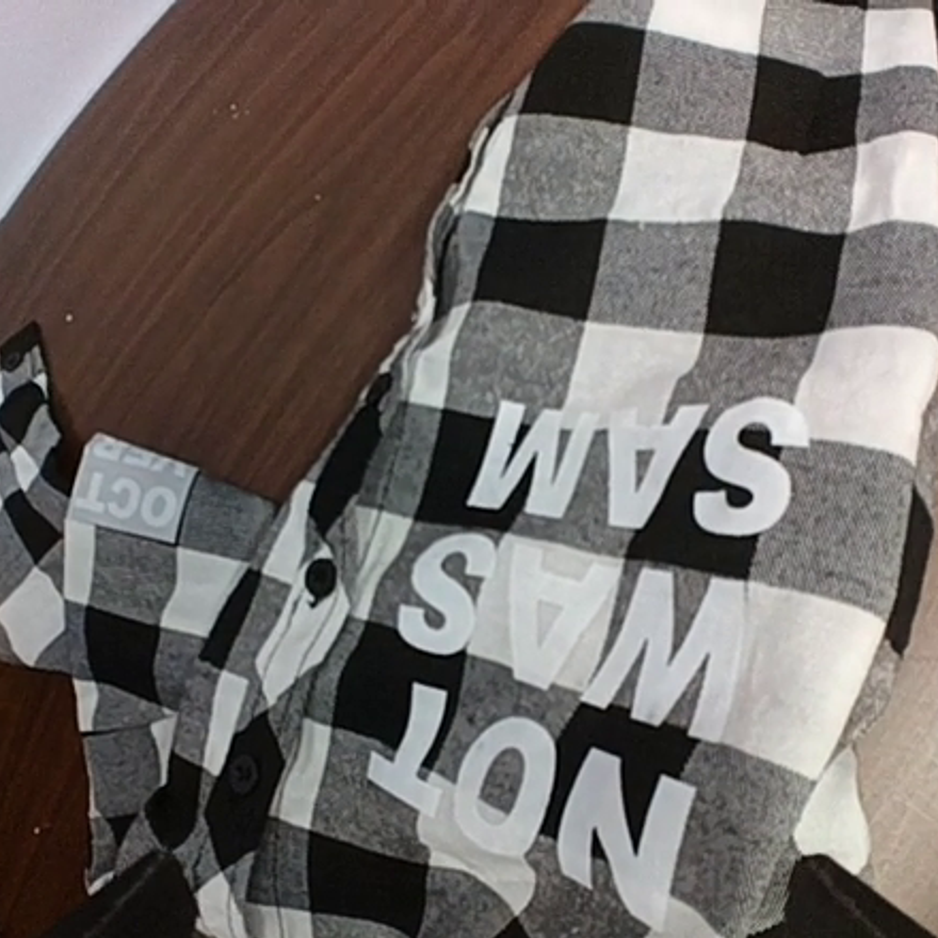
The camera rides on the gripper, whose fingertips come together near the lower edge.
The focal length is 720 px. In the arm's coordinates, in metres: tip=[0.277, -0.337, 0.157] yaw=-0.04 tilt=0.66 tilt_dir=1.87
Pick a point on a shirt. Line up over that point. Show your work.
Shirt: at (484, 723)
Spot straight below the gripper: (562, 815)
Error right in the picture ~ -0.025 m
Error up in the picture ~ 0.020 m
Picture right, in the arm's axes = (cos(yaw), sin(yaw)) = (cos(-0.04), sin(-0.04)) = (0.999, -0.040)
Picture up, in the arm's axes = (-sin(yaw), cos(yaw)) = (0.040, 0.999)
Move = error right * picture right + error up * picture up = -0.025 * (0.999, -0.040) + 0.020 * (0.040, 0.999) = (-0.024, 0.021) m
Goal = tip + move = (0.277, -0.337) + (-0.024, 0.021) = (0.253, -0.316) m
Distance to move = sqrt((-0.024)**2 + 0.021**2) = 0.032 m
Lined up already (within 0.02 m)? 0.032 >= 0.02, so no
